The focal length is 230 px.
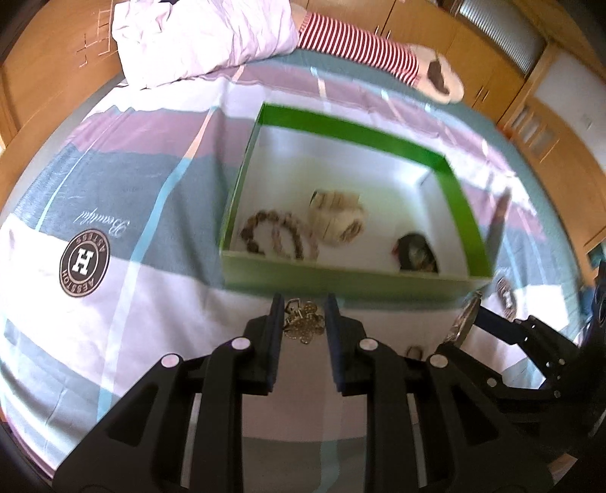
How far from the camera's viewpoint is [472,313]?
0.139 metres

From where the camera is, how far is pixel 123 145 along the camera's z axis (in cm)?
25.5

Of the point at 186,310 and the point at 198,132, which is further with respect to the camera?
the point at 198,132

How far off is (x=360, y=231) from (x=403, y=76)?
88.5 centimetres

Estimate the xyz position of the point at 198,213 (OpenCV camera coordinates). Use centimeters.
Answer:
(-11.2, -3.0, 23.1)

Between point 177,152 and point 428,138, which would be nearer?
point 177,152

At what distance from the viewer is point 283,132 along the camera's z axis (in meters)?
0.279

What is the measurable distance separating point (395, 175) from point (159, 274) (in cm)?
34.0

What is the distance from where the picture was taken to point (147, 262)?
19.1 cm

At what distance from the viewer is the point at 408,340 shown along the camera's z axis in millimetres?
213

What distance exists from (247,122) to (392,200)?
0.253 meters

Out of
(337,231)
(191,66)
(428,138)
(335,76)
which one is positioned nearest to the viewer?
(337,231)

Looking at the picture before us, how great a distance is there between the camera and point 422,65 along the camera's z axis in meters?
0.672

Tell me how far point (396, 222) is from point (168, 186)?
29.0cm

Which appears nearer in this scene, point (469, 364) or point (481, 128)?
point (469, 364)

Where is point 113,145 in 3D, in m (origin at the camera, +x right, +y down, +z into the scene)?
(-0.295, -0.149, 0.251)

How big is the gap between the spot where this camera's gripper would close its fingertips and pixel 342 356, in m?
0.057

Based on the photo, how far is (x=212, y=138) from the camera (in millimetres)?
289

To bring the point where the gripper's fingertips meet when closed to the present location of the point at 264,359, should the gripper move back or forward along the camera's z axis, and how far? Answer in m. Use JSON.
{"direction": "back", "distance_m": 0.057}

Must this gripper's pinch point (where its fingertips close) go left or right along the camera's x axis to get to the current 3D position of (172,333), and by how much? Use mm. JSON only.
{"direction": "left", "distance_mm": 112}

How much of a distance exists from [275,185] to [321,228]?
0.085 m

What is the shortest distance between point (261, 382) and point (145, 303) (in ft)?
0.555

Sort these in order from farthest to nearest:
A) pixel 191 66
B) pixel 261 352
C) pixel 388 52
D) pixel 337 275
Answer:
pixel 388 52 → pixel 191 66 → pixel 337 275 → pixel 261 352

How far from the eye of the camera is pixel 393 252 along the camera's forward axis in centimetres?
26.5

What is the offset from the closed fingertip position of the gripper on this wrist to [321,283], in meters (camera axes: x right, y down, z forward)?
(0.015, -0.001, 0.054)

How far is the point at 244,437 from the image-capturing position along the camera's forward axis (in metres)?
0.137

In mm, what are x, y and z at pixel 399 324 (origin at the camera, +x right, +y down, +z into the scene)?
(103, 88, 221)
